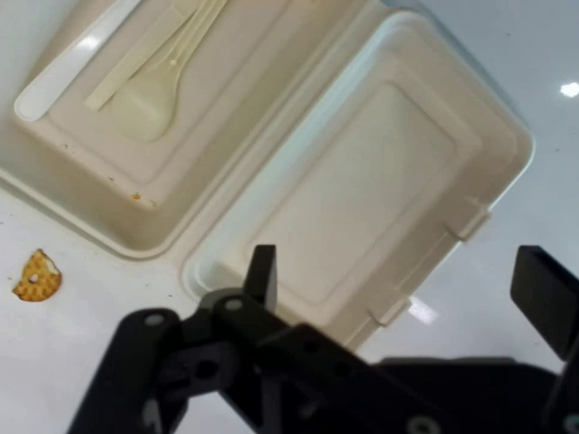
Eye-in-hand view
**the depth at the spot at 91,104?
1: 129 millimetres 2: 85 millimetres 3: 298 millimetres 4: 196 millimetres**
3

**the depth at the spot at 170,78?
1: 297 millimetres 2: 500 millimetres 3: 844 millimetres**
1

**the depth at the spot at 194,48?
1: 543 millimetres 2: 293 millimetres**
2

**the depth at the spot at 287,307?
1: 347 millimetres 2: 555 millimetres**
1

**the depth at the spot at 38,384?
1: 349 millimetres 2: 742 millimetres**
1

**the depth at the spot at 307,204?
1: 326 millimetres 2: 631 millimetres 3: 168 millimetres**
1

